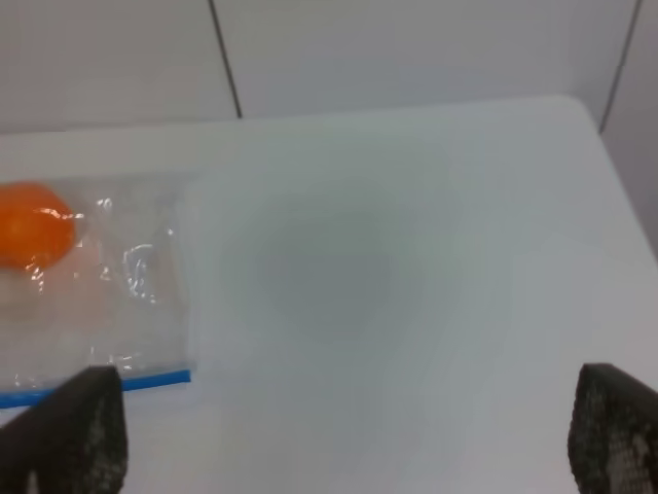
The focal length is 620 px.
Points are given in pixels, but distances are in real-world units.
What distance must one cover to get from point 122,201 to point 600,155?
45.1 centimetres

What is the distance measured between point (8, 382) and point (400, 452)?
11.75 inches

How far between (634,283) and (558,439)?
15.5cm

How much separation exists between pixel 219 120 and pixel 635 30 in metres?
0.412

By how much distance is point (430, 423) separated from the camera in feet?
1.444

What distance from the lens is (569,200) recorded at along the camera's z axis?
0.563 metres

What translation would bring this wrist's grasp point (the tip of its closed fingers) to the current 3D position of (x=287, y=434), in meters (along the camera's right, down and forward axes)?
(-0.033, 0.101, 0.321)

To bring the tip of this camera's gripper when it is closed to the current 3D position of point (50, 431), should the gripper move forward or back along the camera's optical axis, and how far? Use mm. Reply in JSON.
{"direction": "back", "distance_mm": 28}

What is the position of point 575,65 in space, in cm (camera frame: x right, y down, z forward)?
(24.1, -18.0, 62.4)

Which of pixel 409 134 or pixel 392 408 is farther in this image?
pixel 409 134

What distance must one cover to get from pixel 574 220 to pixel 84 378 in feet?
1.671

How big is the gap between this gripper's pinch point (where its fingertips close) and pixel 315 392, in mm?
348

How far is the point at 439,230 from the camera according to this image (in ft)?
1.802

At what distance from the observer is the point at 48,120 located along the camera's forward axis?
2.127 ft

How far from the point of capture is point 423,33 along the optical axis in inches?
23.11

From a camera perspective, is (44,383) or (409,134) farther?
(409,134)

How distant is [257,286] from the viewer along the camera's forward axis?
521 mm

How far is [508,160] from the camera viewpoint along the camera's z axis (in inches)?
23.53

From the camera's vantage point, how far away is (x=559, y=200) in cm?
56.4

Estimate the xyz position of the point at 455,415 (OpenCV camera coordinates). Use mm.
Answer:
(88, 118, 443)

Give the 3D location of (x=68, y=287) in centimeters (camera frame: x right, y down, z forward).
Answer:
(-22.1, 3.3, 53.1)

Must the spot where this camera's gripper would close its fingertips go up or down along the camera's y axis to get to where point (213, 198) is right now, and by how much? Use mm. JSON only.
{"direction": "up", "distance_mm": 76}

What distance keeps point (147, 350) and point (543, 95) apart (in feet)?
1.513

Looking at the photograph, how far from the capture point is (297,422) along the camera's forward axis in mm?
447

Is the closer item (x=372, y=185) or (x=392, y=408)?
(x=392, y=408)
